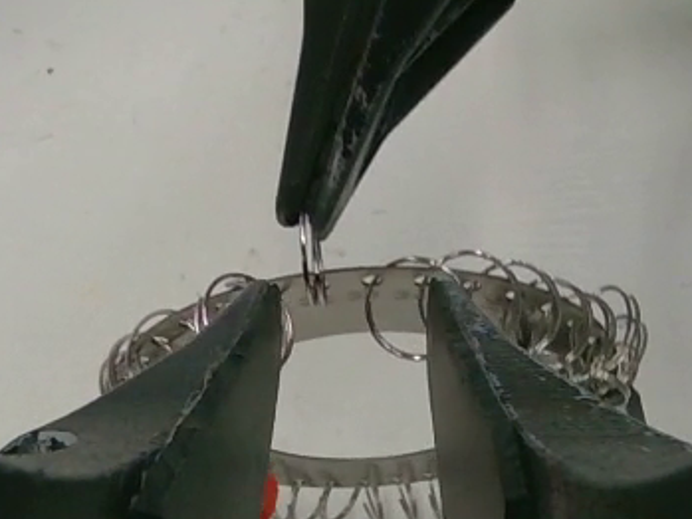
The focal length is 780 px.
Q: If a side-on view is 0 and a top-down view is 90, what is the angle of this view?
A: 52°.
